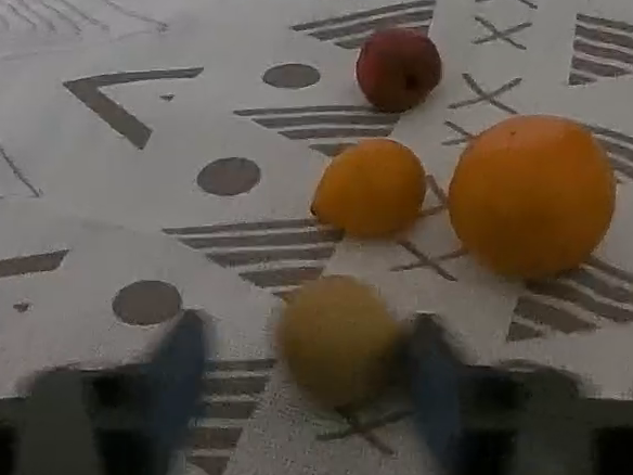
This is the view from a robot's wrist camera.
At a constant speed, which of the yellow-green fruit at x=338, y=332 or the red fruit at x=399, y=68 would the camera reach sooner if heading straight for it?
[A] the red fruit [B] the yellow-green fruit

B

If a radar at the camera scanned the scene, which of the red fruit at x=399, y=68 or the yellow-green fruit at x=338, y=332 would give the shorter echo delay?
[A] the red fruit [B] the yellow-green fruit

B

